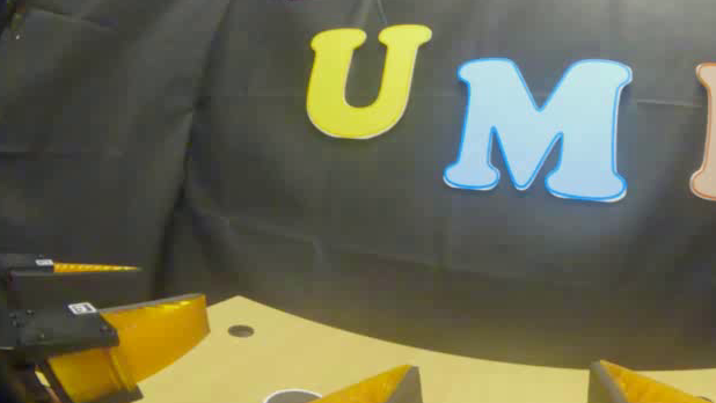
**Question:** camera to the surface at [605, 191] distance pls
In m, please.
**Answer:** The surface at [605, 191] sits about 0.547 m away.

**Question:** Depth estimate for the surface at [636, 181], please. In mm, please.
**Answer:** The depth is 515 mm.

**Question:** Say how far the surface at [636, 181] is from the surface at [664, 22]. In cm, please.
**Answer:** Straight line: 41.8 cm.

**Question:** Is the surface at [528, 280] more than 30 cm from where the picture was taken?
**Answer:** Yep

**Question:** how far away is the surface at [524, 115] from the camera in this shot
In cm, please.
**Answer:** The depth is 64.4 cm.

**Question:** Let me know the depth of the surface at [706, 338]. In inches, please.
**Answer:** Estimated at 16.6 in.

